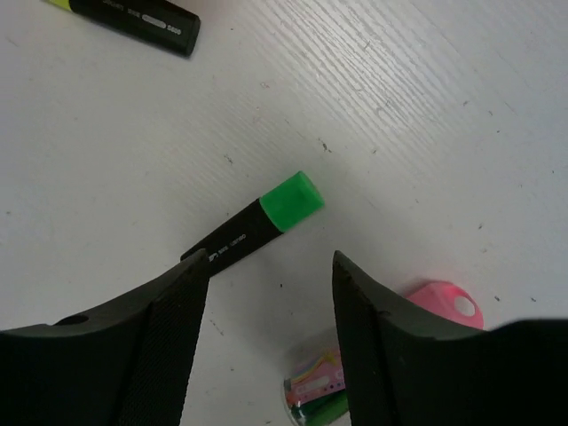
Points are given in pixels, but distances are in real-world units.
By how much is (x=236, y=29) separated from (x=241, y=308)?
0.184 metres

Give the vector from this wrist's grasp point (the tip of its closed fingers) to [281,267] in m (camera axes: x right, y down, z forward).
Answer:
(0.005, 0.017, 0.091)

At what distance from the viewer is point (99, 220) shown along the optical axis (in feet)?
0.820

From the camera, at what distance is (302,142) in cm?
21.7

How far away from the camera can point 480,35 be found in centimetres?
18.9

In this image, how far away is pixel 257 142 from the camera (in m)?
0.220

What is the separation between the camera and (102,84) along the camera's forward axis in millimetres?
223

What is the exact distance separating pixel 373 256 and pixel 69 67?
23.3 cm

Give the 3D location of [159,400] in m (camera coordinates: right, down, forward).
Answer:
(-0.033, 0.048, 0.091)

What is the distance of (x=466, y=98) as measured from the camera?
19.8 centimetres

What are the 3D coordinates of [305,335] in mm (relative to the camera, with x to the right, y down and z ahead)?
(16, 85, 252)

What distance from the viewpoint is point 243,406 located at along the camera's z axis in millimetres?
278

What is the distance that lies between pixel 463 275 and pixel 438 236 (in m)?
0.032

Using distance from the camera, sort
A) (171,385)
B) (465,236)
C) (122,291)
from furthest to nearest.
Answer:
1. (122,291)
2. (465,236)
3. (171,385)

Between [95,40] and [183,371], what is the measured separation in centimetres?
21.1

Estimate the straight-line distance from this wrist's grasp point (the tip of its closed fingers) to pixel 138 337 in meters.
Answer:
0.077

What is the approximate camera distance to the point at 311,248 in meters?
0.234

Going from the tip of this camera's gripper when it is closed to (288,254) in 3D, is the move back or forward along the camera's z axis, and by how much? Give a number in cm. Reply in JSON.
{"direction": "forward", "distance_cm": 8.8}

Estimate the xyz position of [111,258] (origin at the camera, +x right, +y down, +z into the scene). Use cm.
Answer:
(-12.9, 3.0, 25.7)

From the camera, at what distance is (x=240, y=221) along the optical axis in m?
0.222

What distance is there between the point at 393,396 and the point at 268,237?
0.527ft

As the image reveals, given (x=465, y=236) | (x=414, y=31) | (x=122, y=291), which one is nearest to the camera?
(x=414, y=31)

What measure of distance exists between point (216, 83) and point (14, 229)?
19.4cm

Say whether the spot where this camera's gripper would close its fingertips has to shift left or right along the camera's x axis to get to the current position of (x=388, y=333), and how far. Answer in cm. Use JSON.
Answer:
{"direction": "right", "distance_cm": 2.7}

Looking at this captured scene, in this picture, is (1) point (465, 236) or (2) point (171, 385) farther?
(1) point (465, 236)

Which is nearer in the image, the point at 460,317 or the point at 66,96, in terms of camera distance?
the point at 460,317
